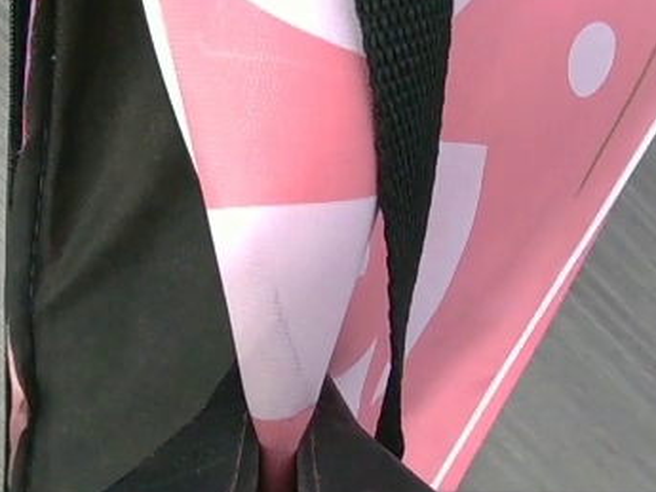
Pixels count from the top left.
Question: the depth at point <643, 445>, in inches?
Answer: 10.8in

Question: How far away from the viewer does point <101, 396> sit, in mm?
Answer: 267mm

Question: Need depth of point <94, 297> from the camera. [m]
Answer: 0.261m

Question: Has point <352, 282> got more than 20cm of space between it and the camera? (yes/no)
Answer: no

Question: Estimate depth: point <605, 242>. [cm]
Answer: 26.6cm

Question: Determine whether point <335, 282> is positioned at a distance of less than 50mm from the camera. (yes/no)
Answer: no

